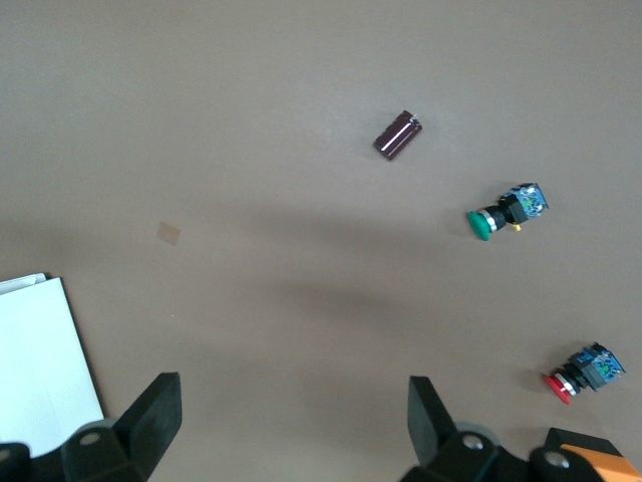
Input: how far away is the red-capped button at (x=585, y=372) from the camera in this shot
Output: It's about 45.4 centimeters away.
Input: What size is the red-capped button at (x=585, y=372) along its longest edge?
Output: My estimate is 7.9 centimeters.
